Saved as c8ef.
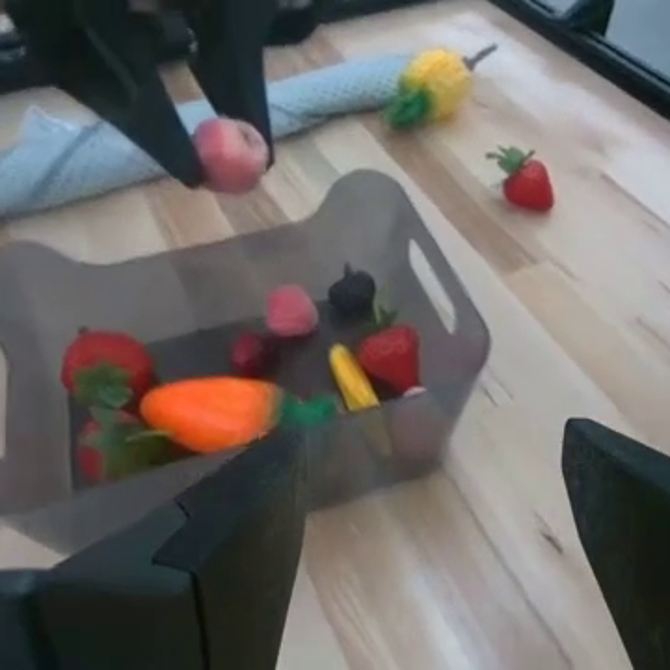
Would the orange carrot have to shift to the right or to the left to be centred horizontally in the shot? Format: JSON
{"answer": "right"}
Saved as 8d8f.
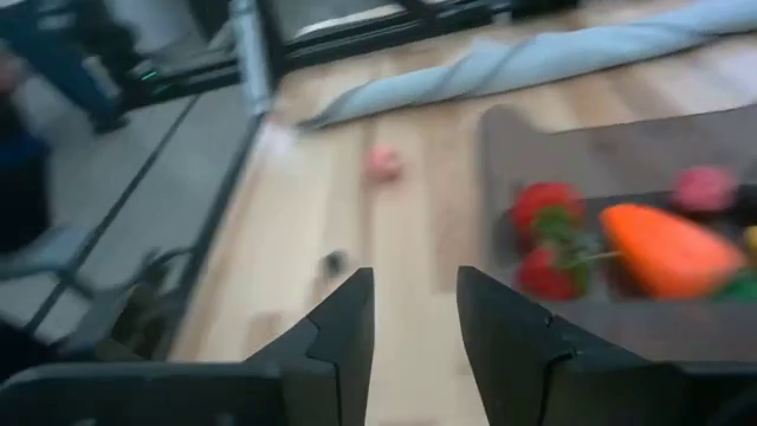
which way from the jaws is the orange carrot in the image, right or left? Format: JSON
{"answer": "right"}
